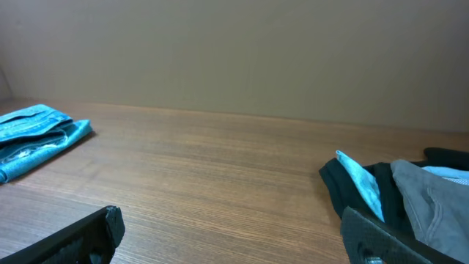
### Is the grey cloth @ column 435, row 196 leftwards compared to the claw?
Nope.

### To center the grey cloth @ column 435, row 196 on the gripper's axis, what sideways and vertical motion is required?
Move 27.2 centimetres to the right and 14.1 centimetres down.

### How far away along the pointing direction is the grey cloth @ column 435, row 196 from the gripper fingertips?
Still 18.2 centimetres.

